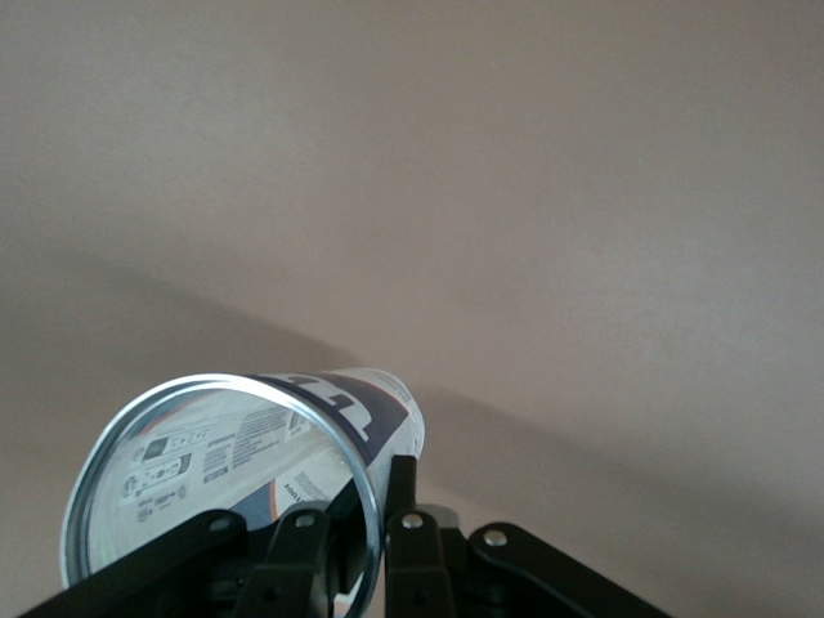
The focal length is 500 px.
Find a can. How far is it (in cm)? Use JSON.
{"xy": [250, 444], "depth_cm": 20.1}
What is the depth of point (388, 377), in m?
0.376
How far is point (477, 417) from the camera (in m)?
0.395
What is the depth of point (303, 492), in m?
0.210
